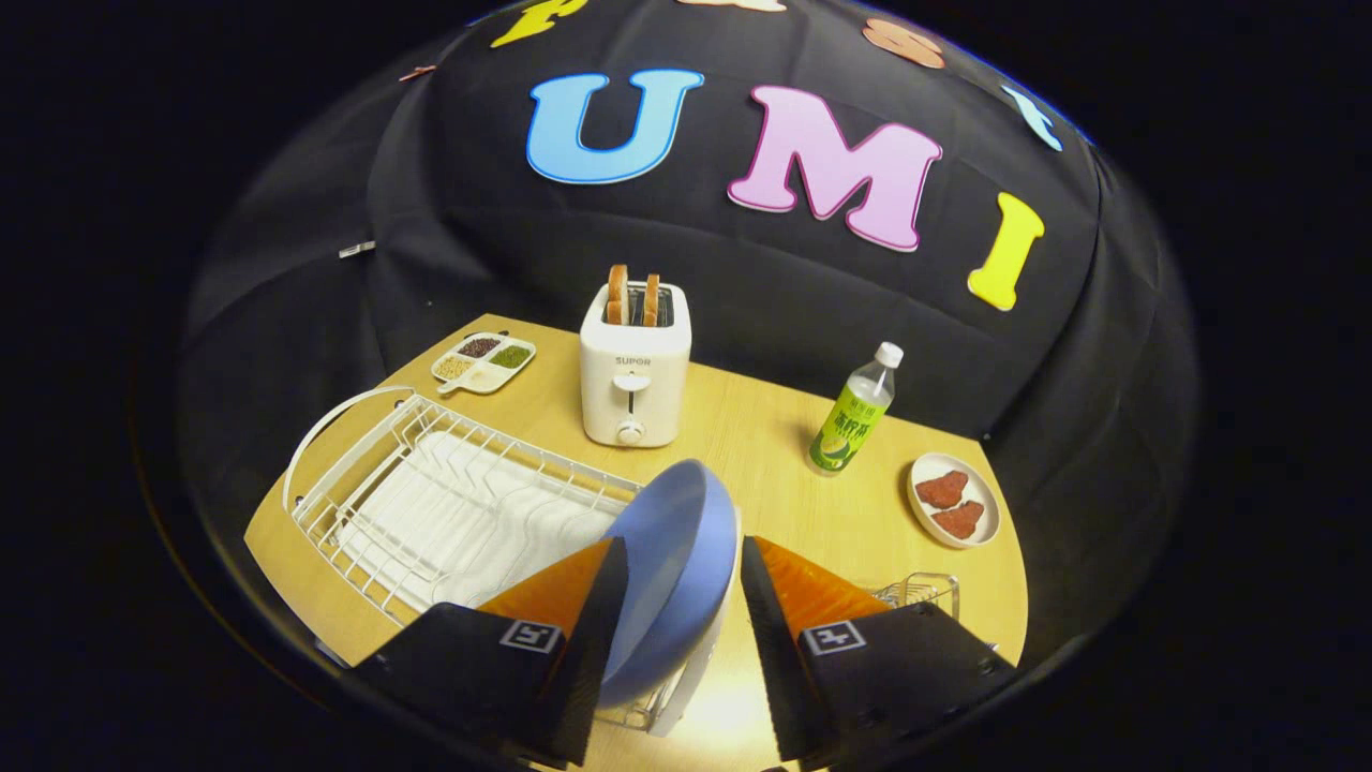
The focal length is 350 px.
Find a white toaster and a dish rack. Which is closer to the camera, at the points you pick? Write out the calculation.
White toaster: pixel (636, 355), depth ≈ 35.4 cm
Dish rack: pixel (445, 507), depth ≈ 30.2 cm
Comparison: 30.2 < 35.4
Closer to the camera: dish rack
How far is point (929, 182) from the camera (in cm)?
39.3
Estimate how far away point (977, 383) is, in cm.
64.3
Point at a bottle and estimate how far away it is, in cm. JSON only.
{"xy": [869, 392], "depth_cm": 37.4}
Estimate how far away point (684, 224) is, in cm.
52.2
